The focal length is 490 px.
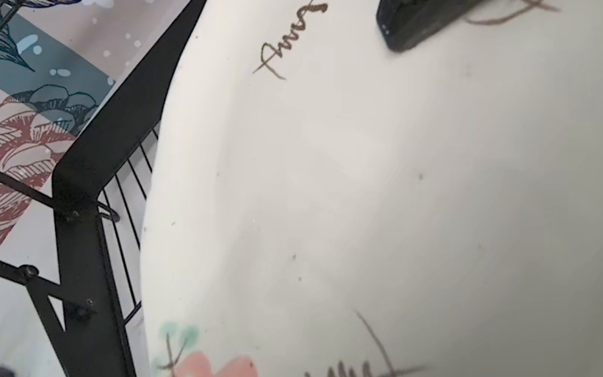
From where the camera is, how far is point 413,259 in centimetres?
11.7

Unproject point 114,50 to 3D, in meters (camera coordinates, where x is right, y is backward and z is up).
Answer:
(-0.252, -0.630, 0.174)

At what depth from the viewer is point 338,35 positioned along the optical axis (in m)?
0.159

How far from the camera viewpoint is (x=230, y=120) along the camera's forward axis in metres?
0.189

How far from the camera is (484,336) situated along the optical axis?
0.322ft

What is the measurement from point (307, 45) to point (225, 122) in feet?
0.144

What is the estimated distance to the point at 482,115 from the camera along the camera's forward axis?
0.366 feet

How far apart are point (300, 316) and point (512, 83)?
0.076 metres

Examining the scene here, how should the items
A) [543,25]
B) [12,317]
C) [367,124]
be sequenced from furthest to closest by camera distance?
[12,317], [367,124], [543,25]

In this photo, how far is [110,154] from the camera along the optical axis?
17.75 inches

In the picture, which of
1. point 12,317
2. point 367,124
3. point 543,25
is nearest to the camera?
point 543,25

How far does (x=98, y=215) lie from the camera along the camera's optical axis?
43.7 centimetres

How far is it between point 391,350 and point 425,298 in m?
0.013

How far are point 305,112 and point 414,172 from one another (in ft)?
0.163

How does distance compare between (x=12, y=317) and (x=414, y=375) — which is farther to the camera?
(x=12, y=317)

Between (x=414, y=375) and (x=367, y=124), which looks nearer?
(x=414, y=375)

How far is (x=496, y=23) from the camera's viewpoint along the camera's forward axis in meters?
0.110

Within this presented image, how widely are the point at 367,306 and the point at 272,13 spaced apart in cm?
11.2

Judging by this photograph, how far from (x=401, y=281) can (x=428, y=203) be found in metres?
0.018

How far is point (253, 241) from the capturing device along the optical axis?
16.4 cm

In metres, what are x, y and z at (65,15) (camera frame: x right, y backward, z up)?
(-0.300, -0.580, 0.205)

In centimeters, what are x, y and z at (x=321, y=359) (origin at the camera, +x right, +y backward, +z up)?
(0.4, -12.8, -3.7)
